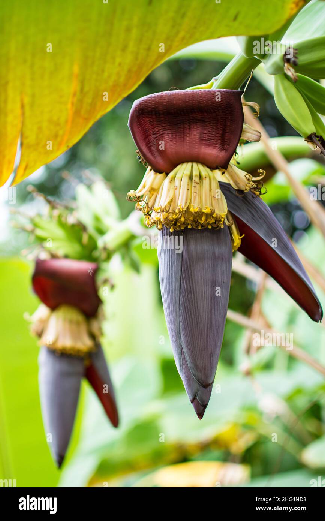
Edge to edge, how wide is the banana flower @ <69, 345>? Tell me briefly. 9.4 centimeters wide.
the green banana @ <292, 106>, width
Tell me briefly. Close to 2.5 centimeters.
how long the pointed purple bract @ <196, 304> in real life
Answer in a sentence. I'd say 18.1 centimeters.
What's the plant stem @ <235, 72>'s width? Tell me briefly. 2.3 centimeters
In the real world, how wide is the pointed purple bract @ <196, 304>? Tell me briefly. About 6.2 centimeters, judging by the image.
